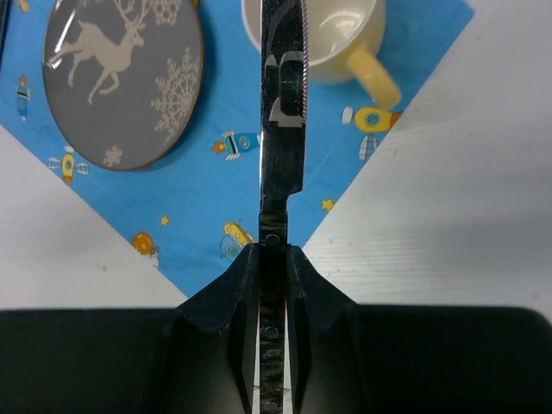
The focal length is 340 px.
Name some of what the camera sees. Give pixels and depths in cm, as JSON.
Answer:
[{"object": "knife", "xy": [283, 129], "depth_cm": 12.3}, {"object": "mug", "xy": [336, 34], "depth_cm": 27.7}]

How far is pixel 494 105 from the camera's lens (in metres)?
0.24

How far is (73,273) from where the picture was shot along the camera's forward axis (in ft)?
1.44

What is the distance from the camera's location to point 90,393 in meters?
0.03

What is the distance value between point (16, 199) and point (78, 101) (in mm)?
190

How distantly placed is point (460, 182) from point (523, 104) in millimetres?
66

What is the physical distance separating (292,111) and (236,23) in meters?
0.23

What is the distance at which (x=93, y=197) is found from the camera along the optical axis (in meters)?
0.41

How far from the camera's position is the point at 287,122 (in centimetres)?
12.3

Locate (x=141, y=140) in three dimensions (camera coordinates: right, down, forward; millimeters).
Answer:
(-136, -68, 351)

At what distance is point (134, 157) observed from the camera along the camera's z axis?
13.90 inches

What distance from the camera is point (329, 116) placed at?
0.29m

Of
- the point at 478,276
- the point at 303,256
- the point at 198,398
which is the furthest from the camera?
the point at 478,276

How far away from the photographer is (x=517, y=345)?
3.1 centimetres

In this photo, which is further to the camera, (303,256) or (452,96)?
(452,96)

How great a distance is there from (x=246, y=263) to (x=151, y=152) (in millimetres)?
265

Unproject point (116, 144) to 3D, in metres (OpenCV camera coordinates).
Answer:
(-0.169, -0.066, 0.364)
